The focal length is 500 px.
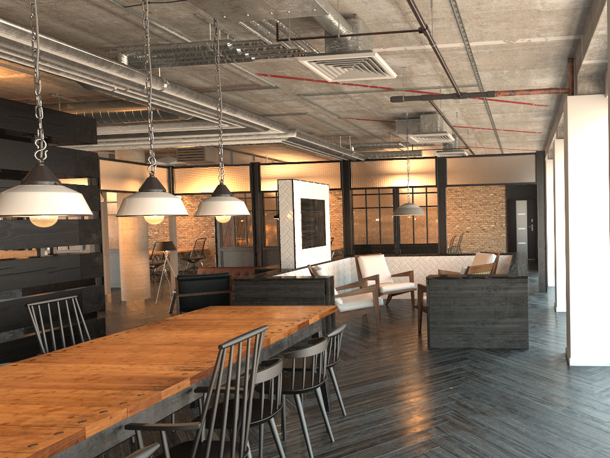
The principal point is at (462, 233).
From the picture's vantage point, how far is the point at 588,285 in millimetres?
4912

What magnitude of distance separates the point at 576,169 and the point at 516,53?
1.28 metres

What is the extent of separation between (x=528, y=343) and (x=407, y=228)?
6.00m

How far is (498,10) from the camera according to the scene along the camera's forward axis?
3.84 meters

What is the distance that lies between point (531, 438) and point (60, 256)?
5.26 metres

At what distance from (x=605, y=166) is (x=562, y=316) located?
10.3ft

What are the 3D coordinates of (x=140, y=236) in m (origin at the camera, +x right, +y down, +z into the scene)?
(-6.44, 0.05, 9.94)

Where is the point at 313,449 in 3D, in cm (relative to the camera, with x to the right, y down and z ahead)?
(-97, 142, 326)

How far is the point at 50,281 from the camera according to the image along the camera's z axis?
5.17 metres

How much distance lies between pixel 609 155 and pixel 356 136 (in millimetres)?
7650

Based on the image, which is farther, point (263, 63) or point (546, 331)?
point (546, 331)

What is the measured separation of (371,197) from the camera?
11174 mm

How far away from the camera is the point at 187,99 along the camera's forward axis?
15.7 ft

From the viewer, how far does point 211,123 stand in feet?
20.4

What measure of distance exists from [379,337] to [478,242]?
8558 millimetres

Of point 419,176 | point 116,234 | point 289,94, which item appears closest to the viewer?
point 289,94

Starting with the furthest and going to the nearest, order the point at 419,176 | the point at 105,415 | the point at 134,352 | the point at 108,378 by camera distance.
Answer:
the point at 419,176, the point at 134,352, the point at 108,378, the point at 105,415

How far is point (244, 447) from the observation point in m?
2.25

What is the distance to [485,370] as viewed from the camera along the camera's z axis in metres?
4.85

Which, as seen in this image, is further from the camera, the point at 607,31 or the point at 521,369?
the point at 521,369

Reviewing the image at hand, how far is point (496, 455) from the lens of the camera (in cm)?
313

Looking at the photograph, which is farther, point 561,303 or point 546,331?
point 561,303

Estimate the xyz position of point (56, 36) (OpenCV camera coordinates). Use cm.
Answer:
(-341, -165, 416)
